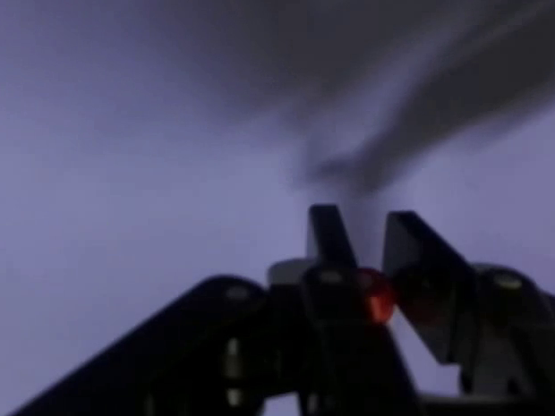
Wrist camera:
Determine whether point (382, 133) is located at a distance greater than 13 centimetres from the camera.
Yes.
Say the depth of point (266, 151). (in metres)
0.193 metres.
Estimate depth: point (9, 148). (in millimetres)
187 millimetres.
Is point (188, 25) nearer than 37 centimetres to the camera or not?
Yes.
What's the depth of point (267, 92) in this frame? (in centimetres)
18.3 centimetres.
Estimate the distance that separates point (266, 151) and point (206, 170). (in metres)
0.019 metres.
